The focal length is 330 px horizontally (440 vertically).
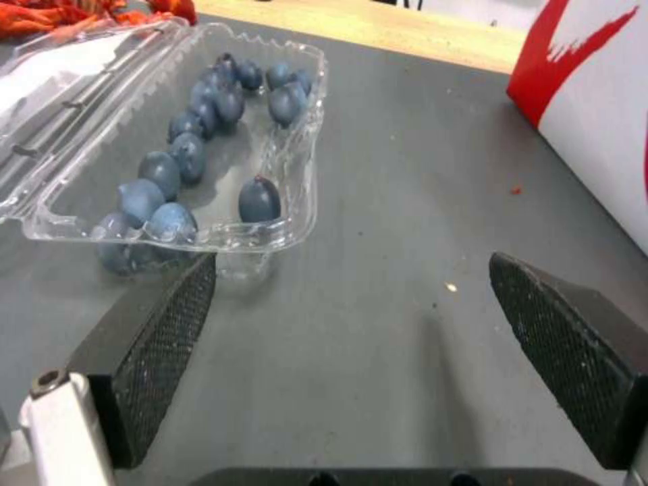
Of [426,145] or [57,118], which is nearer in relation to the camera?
[57,118]

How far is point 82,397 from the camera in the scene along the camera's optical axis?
2.43 inches

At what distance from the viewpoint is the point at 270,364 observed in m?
0.120

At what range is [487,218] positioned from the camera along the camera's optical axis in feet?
0.647

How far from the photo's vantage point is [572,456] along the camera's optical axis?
11.3 centimetres

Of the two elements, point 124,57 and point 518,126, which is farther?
point 518,126

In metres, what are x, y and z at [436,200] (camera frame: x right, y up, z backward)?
(0.069, 0.022, -0.201)

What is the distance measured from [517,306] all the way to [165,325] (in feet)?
0.342

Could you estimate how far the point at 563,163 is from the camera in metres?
0.260

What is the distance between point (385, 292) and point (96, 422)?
11.3cm

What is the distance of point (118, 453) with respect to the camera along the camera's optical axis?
70 millimetres

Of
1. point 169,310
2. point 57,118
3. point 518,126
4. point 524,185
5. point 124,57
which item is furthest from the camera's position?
point 518,126

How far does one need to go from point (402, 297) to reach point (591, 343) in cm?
7.8

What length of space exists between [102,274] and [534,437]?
17.3cm

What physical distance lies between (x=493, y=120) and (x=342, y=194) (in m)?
0.188

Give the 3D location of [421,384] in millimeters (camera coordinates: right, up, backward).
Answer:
(36, -39, -123)

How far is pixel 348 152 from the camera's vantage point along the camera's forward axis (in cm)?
22.5

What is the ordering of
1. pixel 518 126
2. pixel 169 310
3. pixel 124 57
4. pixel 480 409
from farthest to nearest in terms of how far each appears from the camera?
pixel 518 126, pixel 124 57, pixel 480 409, pixel 169 310

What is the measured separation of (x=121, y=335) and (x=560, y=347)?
10.9cm

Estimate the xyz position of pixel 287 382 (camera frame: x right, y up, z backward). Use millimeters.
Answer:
(-13, -36, -117)

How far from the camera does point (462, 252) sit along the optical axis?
174 millimetres

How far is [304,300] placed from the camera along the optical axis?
0.140 meters

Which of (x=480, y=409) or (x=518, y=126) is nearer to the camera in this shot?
(x=480, y=409)
